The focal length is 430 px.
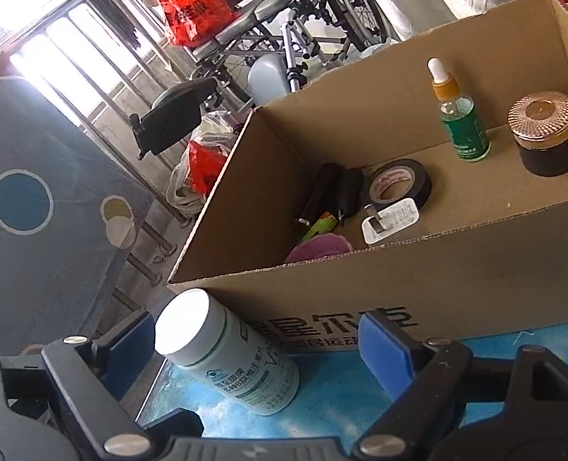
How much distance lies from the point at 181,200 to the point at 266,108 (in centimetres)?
135.8

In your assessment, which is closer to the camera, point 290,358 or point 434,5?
point 290,358

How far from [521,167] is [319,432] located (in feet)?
0.875

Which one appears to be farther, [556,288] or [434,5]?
[434,5]

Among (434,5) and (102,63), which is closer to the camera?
(434,5)

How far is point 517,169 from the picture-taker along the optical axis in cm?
33.0

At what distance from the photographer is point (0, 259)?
44.34 inches

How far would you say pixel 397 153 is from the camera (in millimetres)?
431

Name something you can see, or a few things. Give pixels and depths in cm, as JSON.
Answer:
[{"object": "white plug", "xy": [392, 220], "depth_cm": 31.4}, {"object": "gold lid", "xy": [545, 136], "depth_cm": 27.7}, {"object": "green dropper bottle", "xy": [458, 113], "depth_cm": 33.9}, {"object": "box", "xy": [481, 281], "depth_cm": 21.4}]

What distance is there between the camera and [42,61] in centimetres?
139.1

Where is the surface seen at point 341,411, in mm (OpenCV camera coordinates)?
(43, 129, 290)

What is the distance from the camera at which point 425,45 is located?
0.338 m

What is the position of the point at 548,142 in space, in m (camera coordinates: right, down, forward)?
(0.201, -0.064, 0.280)

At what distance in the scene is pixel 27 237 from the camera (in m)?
1.213

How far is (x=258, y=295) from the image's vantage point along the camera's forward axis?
0.932ft

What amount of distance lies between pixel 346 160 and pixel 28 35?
150.7cm

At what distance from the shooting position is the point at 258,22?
51.50 inches

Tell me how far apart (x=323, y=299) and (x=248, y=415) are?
139 mm
